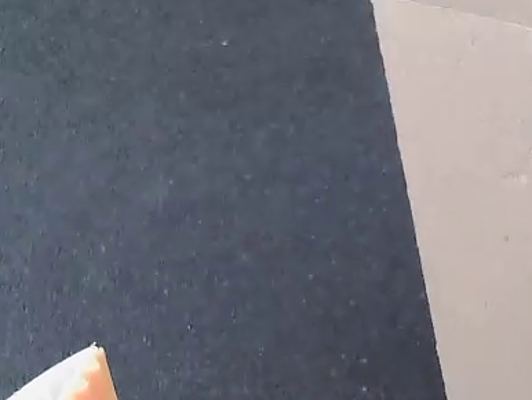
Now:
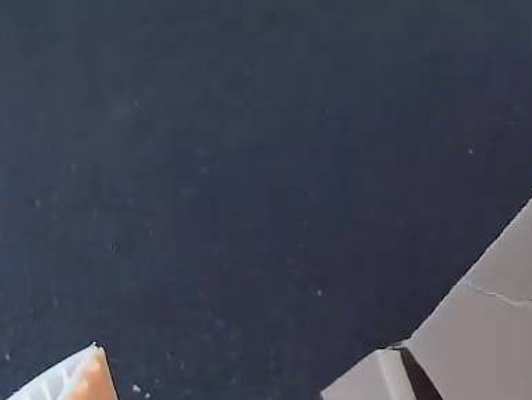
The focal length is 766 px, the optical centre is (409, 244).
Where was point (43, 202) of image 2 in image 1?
[72, 288]
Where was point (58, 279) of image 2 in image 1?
hidden
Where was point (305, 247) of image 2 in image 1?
[348, 343]
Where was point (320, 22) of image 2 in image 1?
[363, 94]
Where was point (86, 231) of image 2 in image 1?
[119, 322]
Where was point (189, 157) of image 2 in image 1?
[227, 245]
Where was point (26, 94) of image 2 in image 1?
[50, 167]
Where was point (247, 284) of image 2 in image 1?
[289, 382]
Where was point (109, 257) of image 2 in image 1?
[144, 350]
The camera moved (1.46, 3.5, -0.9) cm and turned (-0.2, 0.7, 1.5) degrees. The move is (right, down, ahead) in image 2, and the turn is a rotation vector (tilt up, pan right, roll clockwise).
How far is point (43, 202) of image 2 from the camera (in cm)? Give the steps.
Match in image 1: (72, 288)
Lens distortion: too large to triangulate
Depth ≈ 26.3 cm
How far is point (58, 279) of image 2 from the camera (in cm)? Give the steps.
Match in image 1: hidden, so can't triangulate
Depth ≈ 25.6 cm
